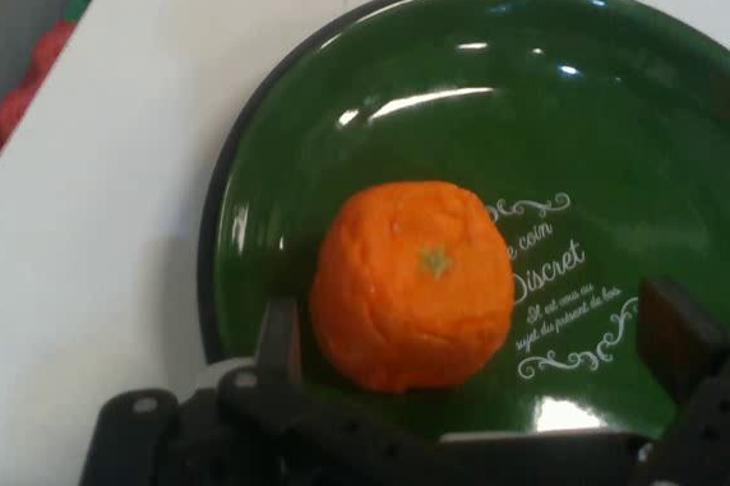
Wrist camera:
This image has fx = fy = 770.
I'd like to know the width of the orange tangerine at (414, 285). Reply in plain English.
The true width of the orange tangerine at (414, 285) is 6.1 cm.
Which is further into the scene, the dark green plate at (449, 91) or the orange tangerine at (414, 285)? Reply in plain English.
Of the dark green plate at (449, 91) and the orange tangerine at (414, 285), the one sitting further away is the dark green plate.
